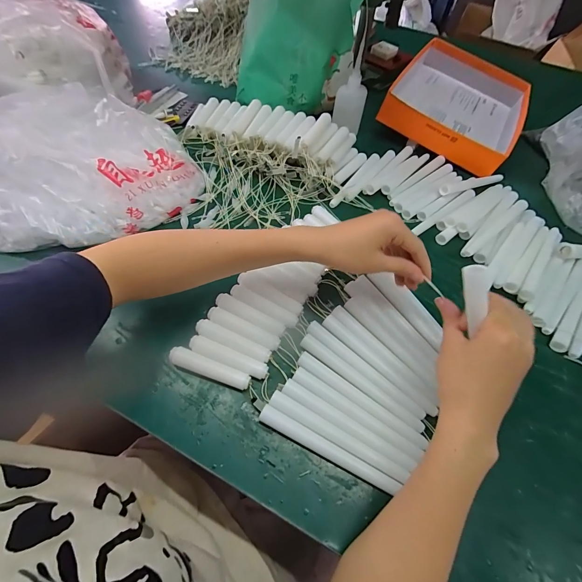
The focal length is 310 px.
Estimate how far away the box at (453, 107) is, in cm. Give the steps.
Opposite edges: (400, 73), (518, 139)
True size: about 26.4 cm
Size in the image = sqrt((518 - 400)^2 + (139 - 73)^2) = 135 px
Depth = focal length * true size / size in the image = 310 * 26.4 / 135 = 60.6 cm
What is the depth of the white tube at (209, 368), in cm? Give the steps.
Opposite edges: (169, 352), (248, 384)
True size: about 9.1 cm
Size in the image = sqrt((248 - 169)^2 + (384 - 352)^2) = 85 px
Depth = focal length * true size / size in the image = 310 * 9.1 / 85 = 33.2 cm
